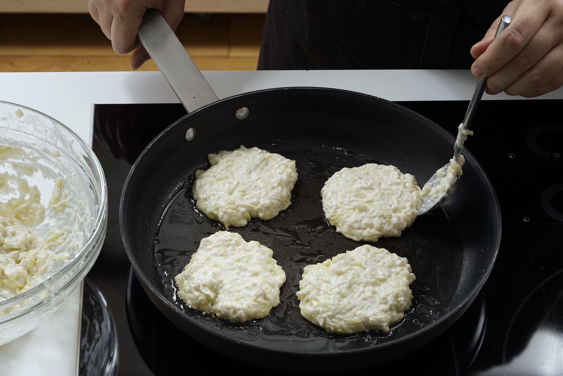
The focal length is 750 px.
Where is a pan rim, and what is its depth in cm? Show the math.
Pixel: (288, 351)
Endpoints: (122, 230), (499, 241)
Size in the image = sqrt((499 - 122)^2 + (241 - 230)^2) = 377 px
Physical size ≈ 27.2 cm
Distance from the camera = focal length * physical size / size in the image = 750 * 27.2 / 377 = 54.1 cm
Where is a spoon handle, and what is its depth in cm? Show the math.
Pixel: (482, 81)
Endpoints: (465, 127), (506, 16)
Size in the image = sqrt((506 - 465)^2 + (127 - 16)^2) = 118 px
Physical size ≈ 9.6 cm
Distance from the camera = focal length * physical size / size in the image = 750 * 9.6 / 118 = 61.0 cm
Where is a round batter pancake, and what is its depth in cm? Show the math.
Pixel: (356, 291)
Endpoints: (300, 301), (414, 280)
Size in the image = sqrt((414 - 300)^2 + (301 - 280)^2) = 116 px
Physical size ≈ 9.0 cm
Distance from the camera = focal length * physical size / size in the image = 750 * 9.0 / 116 = 58.2 cm
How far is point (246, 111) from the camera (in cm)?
68.3
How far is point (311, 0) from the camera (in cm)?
77.5
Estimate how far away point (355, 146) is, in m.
0.70
